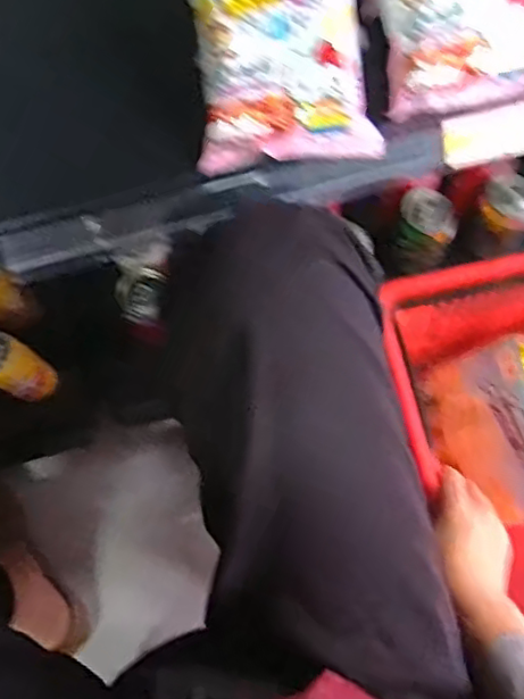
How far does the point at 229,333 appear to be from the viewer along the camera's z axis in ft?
1.435

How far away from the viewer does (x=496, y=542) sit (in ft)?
1.952

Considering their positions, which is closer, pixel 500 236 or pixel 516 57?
pixel 516 57

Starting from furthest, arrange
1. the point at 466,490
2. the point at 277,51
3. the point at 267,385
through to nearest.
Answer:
the point at 466,490 → the point at 277,51 → the point at 267,385

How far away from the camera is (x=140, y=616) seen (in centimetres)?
80.8

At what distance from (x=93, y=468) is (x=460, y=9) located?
65.8 centimetres

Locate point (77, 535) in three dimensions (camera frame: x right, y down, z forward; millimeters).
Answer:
(-218, 220, 858)

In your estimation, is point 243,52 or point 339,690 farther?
point 243,52

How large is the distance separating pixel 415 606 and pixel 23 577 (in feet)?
1.576

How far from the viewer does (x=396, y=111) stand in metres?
0.537

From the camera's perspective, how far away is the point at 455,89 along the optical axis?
0.529 meters

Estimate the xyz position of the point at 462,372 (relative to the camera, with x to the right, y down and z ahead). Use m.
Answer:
(0.224, 0.025, 0.775)

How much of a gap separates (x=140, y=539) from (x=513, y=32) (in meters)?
0.659

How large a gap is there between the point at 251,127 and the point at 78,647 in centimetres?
62.0

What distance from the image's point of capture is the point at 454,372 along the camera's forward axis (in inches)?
30.87

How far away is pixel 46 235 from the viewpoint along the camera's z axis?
0.552 meters

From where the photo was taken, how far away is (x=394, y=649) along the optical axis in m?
0.461

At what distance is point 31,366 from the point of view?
2.481 ft

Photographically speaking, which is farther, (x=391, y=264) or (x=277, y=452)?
(x=391, y=264)

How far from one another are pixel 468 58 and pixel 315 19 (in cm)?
12.5

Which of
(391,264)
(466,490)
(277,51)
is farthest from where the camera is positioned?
(391,264)

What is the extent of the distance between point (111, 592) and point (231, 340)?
1.691 feet

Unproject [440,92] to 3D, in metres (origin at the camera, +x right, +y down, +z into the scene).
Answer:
(0.141, -0.203, 0.530)
